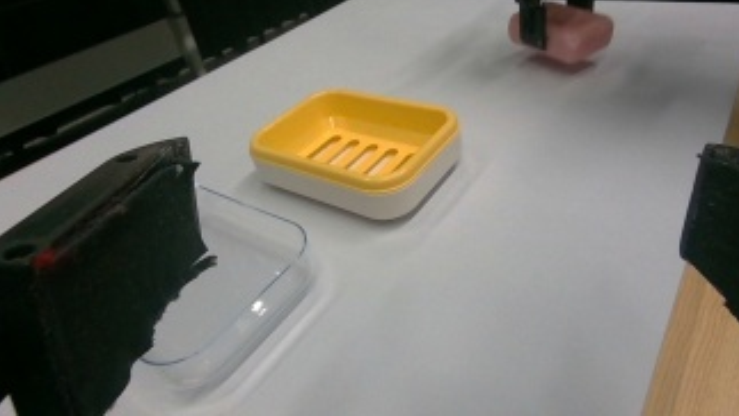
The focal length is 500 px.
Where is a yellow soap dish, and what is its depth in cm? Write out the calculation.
Pixel: (358, 149)
Opposite edges: (254, 135), (446, 169)
Apparent span = √((446 − 254)² + (169 − 135)²) = 195 px
True span ≈ 13.6 cm
Depth = focal length × true span ÷ apparent span = 500 × 13.6 ÷ 195 = 34.9 cm
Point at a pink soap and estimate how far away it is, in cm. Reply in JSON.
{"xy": [577, 26], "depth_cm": 40.7}
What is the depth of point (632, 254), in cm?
25.3
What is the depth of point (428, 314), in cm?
24.2
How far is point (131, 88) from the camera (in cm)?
209.7
